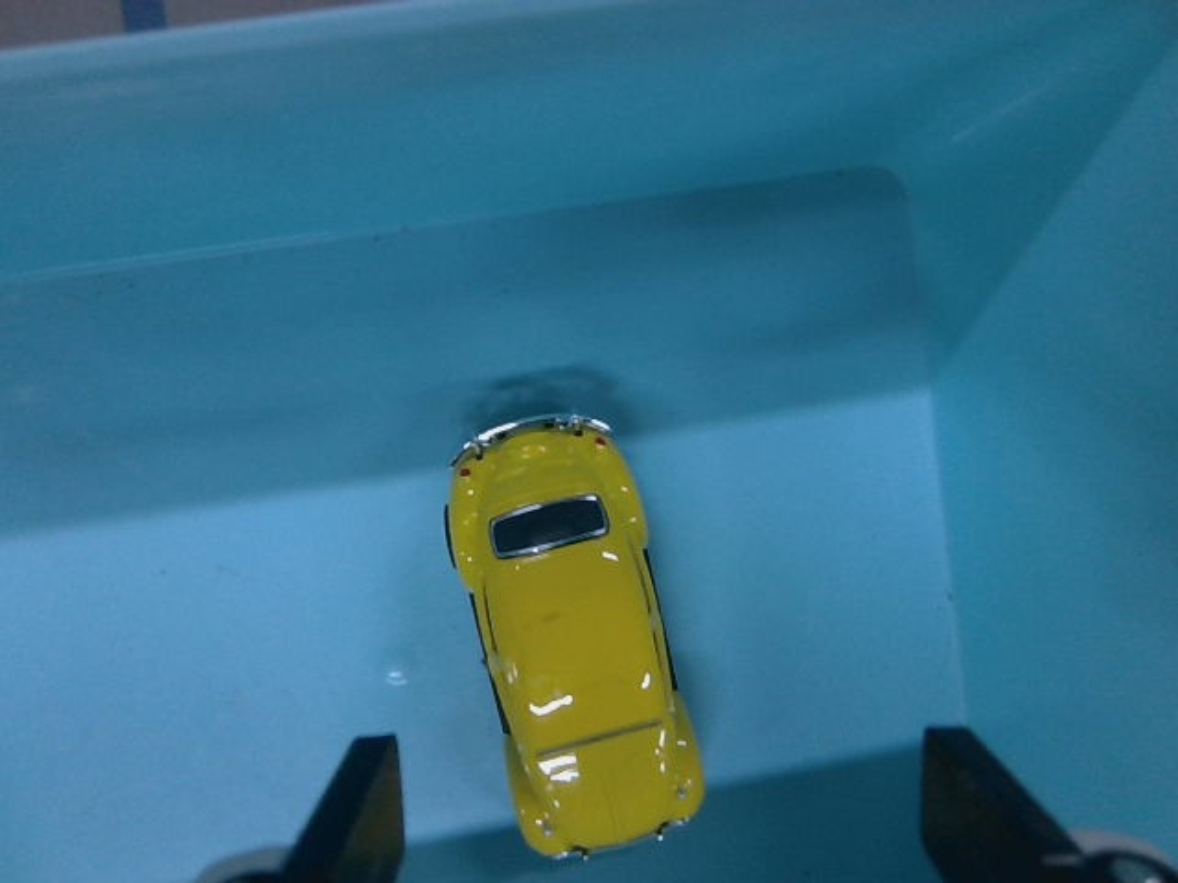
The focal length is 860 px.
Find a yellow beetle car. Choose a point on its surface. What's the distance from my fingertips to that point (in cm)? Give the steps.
Where the fingertips would meet: at (655, 749), depth ≈ 16.0 cm
Yellow beetle car: at (545, 523), depth ≈ 19.2 cm
Forward = object depth − fingertip depth = 19.2 − 16.0 = 3.2 cm
Right of the fingertips ≈ -2.2 cm
Down from the fingertips ≈ -3.9 cm
Straight-line distance = √(forward² + right² + down²) = √(3.2² + (-2.2)² + (-3.9)²) = 5.5 cm
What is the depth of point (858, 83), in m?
0.163
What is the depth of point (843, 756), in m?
0.234
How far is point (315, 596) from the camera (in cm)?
21.8
